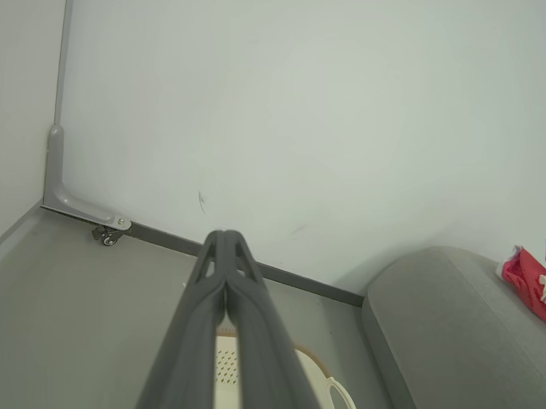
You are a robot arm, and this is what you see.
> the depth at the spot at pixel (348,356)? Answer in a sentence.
In camera coordinates, the spot at pixel (348,356) has a depth of 79.1 cm.
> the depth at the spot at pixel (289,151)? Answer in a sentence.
In camera coordinates, the spot at pixel (289,151) has a depth of 64.6 cm.
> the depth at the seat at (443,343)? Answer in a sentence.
In camera coordinates, the seat at (443,343) has a depth of 61.6 cm.
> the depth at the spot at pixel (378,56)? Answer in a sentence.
In camera coordinates, the spot at pixel (378,56) has a depth of 55.6 cm.
